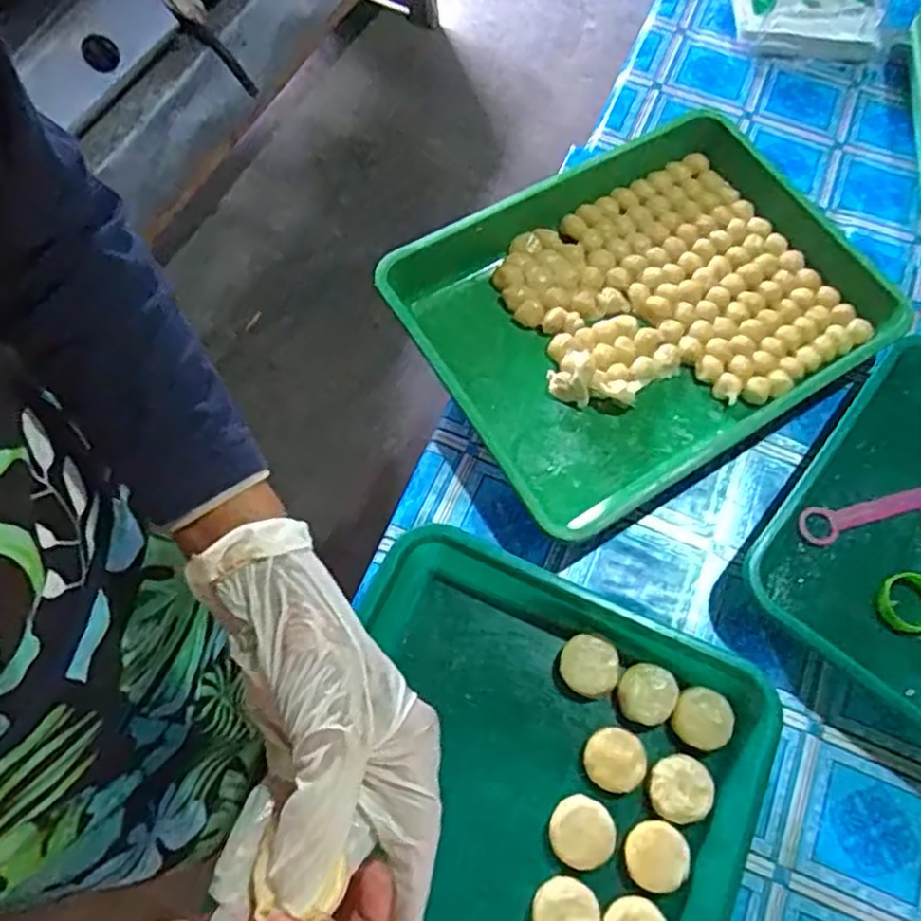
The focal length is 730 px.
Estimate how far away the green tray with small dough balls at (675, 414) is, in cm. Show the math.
Endpoints: (464, 415), (798, 193)
Real span ≈ 33.5 cm
Apparent span = √((798 − 464)² + (415 − 193)²) = 401 px
Depth = focal length × real span ÷ apparent span = 730 × 33.5 ÷ 401 = 61.0 cm
